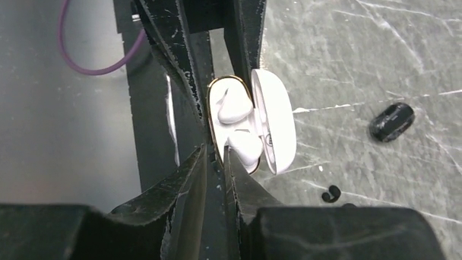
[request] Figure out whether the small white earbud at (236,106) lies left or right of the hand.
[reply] right
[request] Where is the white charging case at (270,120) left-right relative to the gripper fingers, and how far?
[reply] right by 2.7 centimeters
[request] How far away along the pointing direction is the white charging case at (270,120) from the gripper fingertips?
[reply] 0.8 centimeters
